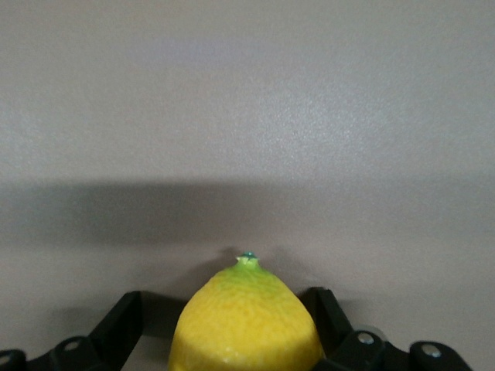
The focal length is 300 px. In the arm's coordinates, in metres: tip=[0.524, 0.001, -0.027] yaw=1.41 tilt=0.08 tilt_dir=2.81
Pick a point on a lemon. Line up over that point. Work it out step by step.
Lemon: at (246, 325)
Going straight down, the gripper lands at: (229, 295)
Gap right in the image: about 0.009 m
Gap up in the image: about 0.014 m (as if seen from straight overhead; perspective puts the point's pixel below the landing spot)
Image right, in the arm's axes = (cos(yaw), sin(yaw)) = (cos(1.41), sin(1.41)) = (0.160, 0.987)
Image up, in the arm's axes = (-sin(yaw), cos(yaw)) = (-0.987, 0.160)
Move = gap right * image right + gap up * image up = 0.009 * (0.160, 0.987) + 0.014 * (-0.987, 0.160) = (-0.012, 0.011) m
New position = tip + move = (0.524, 0.001) + (-0.012, 0.011) = (0.512, 0.012) m
Distance to move = sqrt((-0.012)^2 + 0.011^2) = 0.016 m
Lined up already (within 0.02 m)? 0.016 < 0.02, so yes
